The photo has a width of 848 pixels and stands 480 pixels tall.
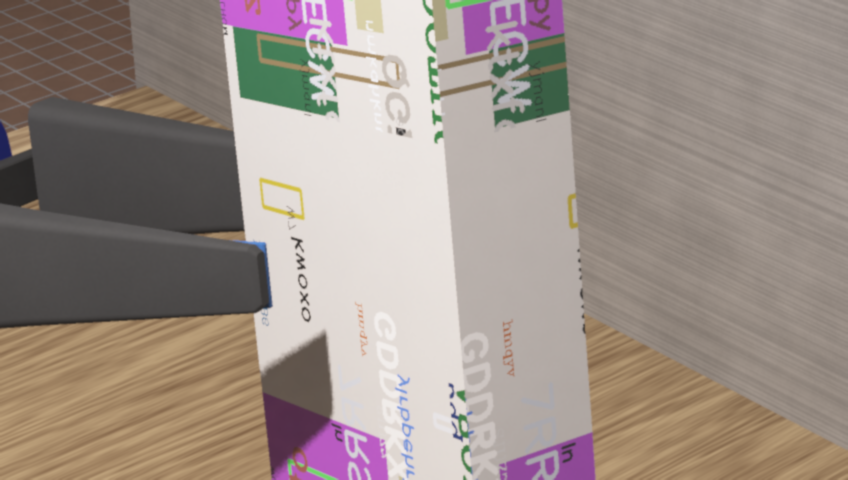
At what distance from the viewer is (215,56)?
1.459 metres

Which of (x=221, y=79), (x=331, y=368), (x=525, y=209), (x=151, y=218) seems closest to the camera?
(x=525, y=209)

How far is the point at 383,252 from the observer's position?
0.539 m

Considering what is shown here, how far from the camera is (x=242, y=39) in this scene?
0.568 meters

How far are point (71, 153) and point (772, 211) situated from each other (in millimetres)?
544

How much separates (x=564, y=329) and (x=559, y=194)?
3.1 centimetres

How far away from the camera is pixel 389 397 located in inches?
21.69

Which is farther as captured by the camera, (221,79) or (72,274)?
(221,79)

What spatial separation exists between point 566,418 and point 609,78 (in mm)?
654

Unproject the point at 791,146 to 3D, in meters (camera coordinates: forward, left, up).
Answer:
(1.102, -0.169, 0.043)

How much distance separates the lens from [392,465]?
1.826ft

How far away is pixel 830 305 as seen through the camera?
1116mm

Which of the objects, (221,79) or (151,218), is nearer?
(151,218)

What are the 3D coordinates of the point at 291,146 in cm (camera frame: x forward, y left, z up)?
(56.1, 3.1, 2.2)

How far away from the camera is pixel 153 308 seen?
1.800 ft

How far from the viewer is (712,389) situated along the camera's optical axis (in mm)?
1190

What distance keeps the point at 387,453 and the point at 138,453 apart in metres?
0.609

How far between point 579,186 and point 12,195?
2.013 feet

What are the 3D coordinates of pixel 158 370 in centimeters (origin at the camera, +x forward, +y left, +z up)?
(121.9, 13.5, -6.6)

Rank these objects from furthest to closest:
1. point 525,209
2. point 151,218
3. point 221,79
point 221,79
point 151,218
point 525,209

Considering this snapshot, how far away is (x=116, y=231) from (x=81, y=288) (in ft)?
0.057

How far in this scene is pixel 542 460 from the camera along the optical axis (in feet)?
1.780
